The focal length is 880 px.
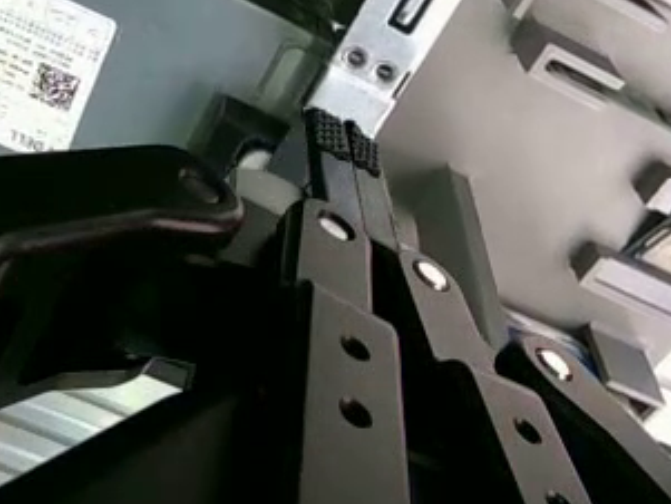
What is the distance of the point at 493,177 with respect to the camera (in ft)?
1.296

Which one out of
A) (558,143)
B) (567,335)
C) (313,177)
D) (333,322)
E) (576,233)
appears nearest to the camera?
(333,322)

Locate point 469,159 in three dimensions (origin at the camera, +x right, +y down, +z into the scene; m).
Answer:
(0.058, -0.041, 0.390)

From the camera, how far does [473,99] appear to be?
1.226 ft

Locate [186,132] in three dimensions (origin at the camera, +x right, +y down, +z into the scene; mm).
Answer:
(-36, -29, 211)

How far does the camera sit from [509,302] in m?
0.433

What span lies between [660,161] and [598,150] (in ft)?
0.092

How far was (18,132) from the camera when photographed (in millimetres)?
210

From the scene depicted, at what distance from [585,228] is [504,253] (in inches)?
1.46

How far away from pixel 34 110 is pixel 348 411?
0.148 meters

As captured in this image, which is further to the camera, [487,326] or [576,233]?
[576,233]

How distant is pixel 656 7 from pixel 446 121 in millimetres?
91

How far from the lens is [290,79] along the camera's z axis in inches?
7.98

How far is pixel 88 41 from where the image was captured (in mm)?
197

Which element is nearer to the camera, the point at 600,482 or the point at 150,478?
the point at 150,478

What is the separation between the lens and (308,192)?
14.0cm

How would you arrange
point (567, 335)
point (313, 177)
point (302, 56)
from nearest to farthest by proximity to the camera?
1. point (313, 177)
2. point (302, 56)
3. point (567, 335)

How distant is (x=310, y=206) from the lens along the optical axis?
0.412ft

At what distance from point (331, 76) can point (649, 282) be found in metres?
0.277

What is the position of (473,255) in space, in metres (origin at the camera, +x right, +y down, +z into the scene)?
(0.051, 0.001, 0.337)

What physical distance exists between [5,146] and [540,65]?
0.210m

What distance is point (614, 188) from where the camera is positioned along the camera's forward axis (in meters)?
0.399
